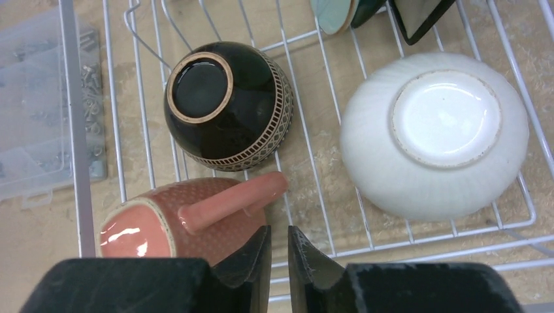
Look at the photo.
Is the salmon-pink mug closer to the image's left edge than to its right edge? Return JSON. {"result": "yes"}
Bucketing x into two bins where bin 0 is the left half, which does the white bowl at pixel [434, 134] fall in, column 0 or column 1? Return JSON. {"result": "column 1"}
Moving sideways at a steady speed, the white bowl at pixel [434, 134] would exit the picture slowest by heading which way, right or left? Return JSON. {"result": "left"}
